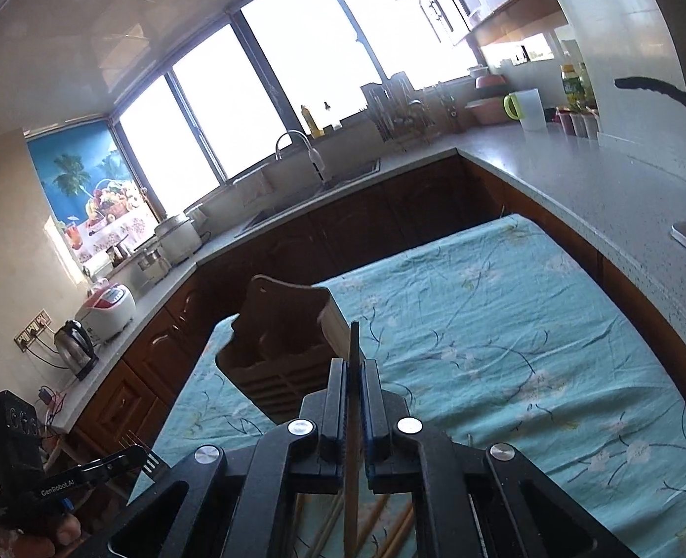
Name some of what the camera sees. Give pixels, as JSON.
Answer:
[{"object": "wooden chopstick", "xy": [352, 468]}]

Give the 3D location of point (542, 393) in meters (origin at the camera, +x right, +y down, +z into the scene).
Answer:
(0.201, 0.114, 0.243)

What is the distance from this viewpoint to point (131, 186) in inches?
75.84

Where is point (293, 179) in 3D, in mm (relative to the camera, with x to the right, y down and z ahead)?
(-304, -607, 1769)

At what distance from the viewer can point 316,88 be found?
5.419 ft

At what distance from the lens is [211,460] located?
64 millimetres

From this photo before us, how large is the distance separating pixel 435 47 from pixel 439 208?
107.4 centimetres

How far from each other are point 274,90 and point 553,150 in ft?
5.556

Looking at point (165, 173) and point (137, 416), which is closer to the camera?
point (137, 416)

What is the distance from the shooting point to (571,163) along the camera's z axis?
0.519 metres

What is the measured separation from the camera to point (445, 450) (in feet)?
0.222

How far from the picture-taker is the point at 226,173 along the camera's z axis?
201.0 centimetres

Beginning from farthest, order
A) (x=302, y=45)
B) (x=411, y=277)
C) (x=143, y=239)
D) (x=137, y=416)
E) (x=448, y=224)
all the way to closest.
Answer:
(x=143, y=239) → (x=302, y=45) → (x=448, y=224) → (x=137, y=416) → (x=411, y=277)

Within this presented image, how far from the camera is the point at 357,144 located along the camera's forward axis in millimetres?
1601

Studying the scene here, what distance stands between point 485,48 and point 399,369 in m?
1.930

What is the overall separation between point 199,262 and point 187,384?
1092 mm

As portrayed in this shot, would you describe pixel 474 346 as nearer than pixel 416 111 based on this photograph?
Yes

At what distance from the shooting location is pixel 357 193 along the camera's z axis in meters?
1.256
